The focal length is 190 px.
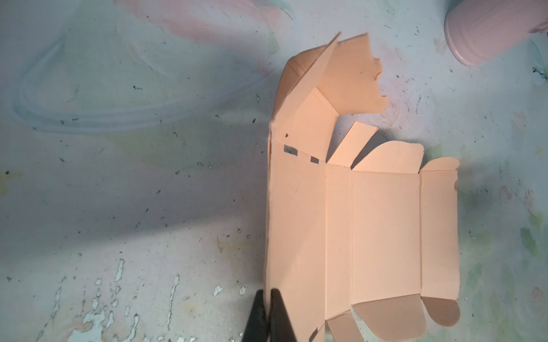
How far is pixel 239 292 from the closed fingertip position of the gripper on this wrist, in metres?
0.10

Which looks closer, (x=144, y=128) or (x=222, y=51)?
(x=144, y=128)

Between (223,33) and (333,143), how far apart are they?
0.537 feet

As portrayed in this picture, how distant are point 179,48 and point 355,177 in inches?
8.84

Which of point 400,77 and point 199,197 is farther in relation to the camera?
point 400,77

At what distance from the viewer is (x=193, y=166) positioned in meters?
0.18

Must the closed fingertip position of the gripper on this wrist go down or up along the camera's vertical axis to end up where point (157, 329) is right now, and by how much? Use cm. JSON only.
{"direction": "down", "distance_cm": 6.4}

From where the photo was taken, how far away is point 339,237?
202mm

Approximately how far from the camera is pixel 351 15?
0.25 meters

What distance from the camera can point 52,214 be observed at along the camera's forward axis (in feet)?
0.51

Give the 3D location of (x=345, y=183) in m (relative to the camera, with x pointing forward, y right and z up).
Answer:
(0.212, 0.087, 0.003)

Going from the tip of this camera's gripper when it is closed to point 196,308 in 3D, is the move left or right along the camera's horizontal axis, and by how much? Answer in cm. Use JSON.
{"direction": "left", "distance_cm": 6.3}

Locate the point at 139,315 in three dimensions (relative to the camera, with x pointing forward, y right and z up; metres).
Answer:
(0.164, -0.108, -0.102)

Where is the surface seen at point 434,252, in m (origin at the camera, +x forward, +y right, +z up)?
(0.234, 0.205, -0.074)

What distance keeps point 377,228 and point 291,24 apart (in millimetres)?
246

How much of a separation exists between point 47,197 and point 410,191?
1.192ft

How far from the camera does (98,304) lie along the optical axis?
0.16 metres

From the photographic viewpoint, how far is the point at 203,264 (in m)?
0.18

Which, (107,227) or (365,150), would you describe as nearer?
(107,227)

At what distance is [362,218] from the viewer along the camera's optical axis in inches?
8.60

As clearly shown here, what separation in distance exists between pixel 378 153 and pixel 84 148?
284mm

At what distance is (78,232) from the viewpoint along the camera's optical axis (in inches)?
6.19

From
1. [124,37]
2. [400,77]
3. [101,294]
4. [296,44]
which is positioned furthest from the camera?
[400,77]

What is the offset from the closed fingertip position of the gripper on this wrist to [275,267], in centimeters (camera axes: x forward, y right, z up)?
(1.9, 0.6, 0.6)

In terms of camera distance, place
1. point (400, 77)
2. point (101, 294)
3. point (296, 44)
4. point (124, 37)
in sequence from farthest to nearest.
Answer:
point (400, 77), point (296, 44), point (124, 37), point (101, 294)

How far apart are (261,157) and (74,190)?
0.531 ft

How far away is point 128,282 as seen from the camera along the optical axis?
0.16 meters
